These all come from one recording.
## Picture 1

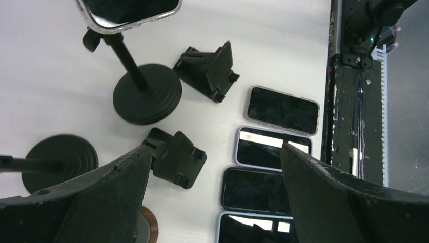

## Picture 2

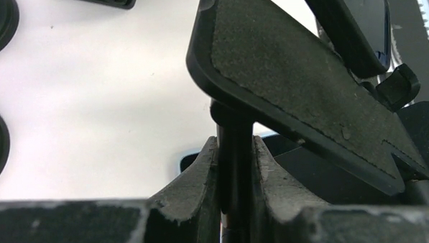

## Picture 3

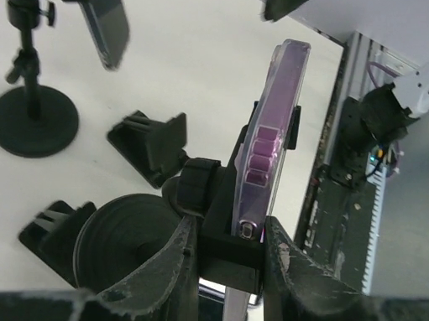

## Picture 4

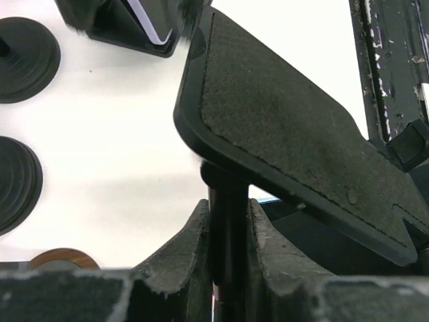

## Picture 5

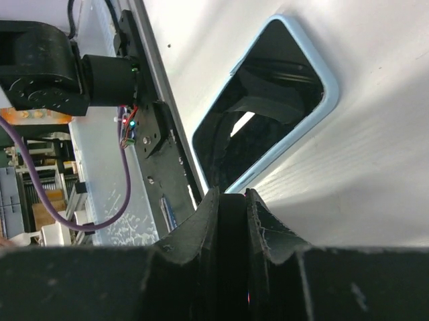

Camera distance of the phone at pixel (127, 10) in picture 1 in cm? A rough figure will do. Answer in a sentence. The depth is 16 cm.
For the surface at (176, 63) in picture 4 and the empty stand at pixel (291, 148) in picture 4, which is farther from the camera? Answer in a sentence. The surface at (176, 63) in picture 4 is more distant.
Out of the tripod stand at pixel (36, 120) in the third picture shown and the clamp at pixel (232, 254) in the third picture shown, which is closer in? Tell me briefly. The clamp, by the look of it.
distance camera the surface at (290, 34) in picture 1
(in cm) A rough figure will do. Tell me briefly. Close to 49 cm.
